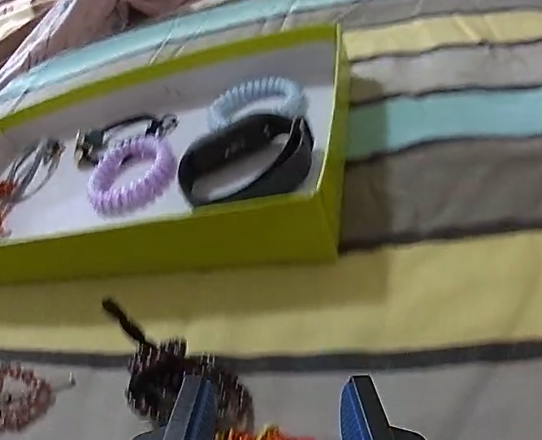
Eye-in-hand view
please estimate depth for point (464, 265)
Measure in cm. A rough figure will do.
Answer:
17 centimeters
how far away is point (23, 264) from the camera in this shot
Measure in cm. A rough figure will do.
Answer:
22 centimeters
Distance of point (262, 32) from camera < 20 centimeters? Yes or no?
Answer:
no
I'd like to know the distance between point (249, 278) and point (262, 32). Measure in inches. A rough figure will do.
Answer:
10 inches
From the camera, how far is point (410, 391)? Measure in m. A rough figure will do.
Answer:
0.14 meters
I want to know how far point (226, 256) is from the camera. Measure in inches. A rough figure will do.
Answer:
8 inches
